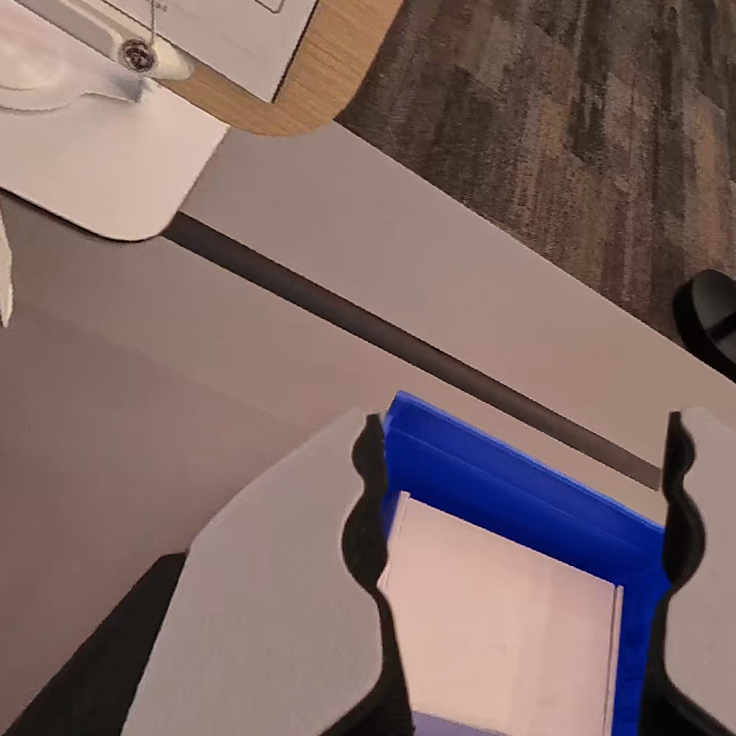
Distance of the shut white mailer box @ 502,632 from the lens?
13.4 in
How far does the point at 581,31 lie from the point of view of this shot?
97.5 in
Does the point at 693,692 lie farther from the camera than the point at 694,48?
no
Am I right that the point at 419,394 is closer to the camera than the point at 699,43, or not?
yes
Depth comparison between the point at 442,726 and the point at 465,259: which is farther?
the point at 465,259
